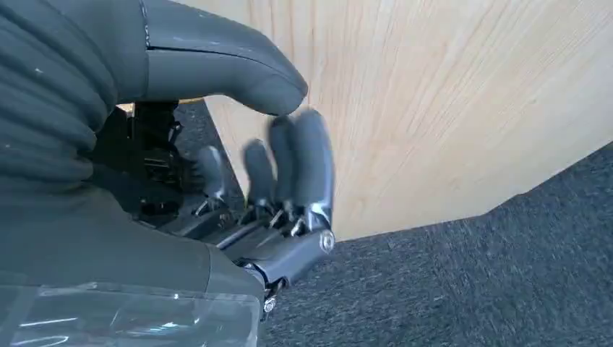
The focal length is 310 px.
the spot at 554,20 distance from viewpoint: 22 centimetres
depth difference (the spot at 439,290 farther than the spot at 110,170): 39 centimetres
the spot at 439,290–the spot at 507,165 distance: 36 centimetres
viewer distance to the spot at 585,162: 86 centimetres
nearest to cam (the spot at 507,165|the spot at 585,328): The spot at 507,165
